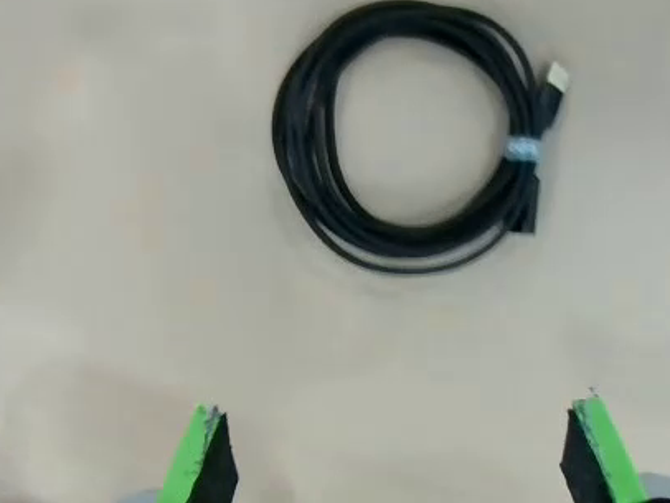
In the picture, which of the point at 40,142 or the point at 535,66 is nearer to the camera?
the point at 535,66

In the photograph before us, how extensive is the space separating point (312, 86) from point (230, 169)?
0.208 feet

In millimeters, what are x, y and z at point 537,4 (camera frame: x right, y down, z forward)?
(105, -134, 289)

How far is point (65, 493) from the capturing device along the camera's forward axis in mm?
366

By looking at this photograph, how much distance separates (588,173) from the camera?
0.978 feet

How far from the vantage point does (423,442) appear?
32.8 centimetres

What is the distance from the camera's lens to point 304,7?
0.305 meters

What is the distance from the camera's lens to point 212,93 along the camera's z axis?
1.039 feet

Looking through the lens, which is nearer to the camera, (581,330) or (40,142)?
(581,330)

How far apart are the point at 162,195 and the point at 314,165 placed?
90 millimetres

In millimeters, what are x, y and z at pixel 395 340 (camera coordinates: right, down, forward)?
(32, 48, 322)

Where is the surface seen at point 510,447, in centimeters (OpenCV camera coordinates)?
(10.0, 11.4, 32.3)

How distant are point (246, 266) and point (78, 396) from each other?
0.478 feet

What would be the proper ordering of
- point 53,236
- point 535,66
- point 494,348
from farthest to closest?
point 53,236 → point 494,348 → point 535,66

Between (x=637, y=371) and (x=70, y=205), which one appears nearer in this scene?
(x=637, y=371)

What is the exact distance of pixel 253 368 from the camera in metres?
0.334

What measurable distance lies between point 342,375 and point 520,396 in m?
0.101

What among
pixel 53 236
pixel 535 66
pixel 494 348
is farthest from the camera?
pixel 53 236

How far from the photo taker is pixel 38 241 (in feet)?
1.121

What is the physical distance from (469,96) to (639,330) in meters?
0.162

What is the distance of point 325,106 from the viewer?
306 millimetres

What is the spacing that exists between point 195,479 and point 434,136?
0.768ft

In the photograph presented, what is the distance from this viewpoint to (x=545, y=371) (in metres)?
0.315
